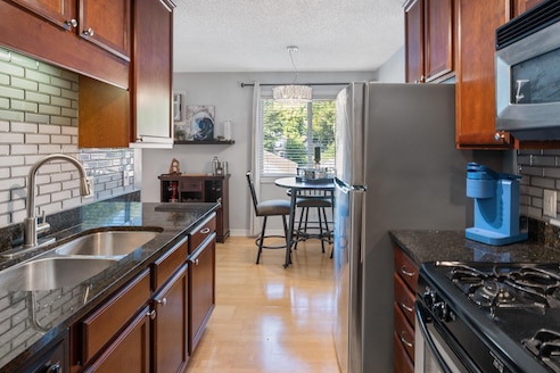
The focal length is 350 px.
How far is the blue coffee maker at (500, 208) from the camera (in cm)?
155.3
